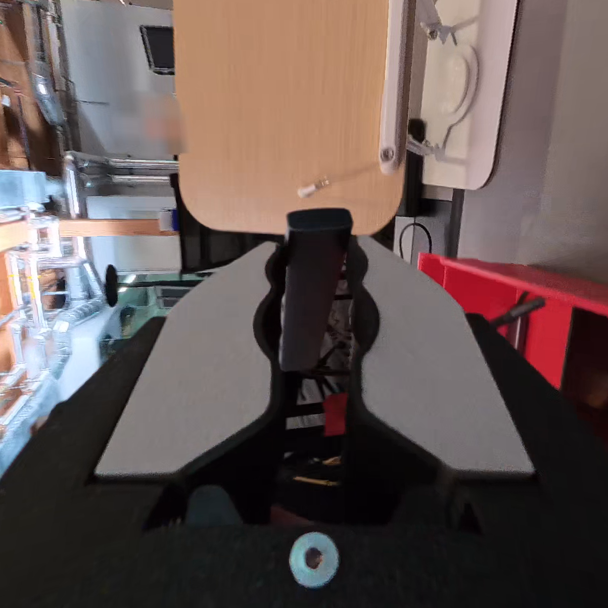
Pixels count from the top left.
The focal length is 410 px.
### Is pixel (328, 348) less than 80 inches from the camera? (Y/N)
N.

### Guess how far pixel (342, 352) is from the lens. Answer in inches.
122.8 inches.

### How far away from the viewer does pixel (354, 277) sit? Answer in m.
0.117 meters.

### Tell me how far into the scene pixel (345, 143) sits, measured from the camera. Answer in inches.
14.6 inches.

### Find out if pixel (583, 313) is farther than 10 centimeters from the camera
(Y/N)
Y.

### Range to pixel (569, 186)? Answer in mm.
316 millimeters.

